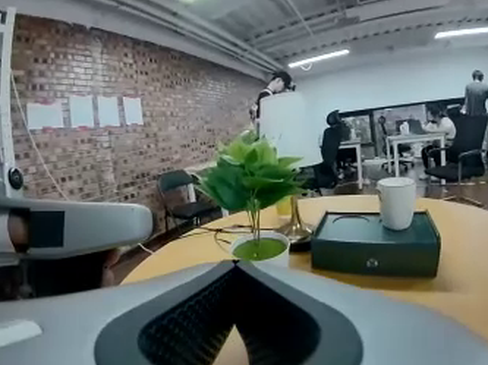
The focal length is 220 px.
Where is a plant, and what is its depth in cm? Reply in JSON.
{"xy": [252, 175], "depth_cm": 34.0}
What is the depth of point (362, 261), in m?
0.372
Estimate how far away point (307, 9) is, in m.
3.190
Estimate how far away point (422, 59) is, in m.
3.856
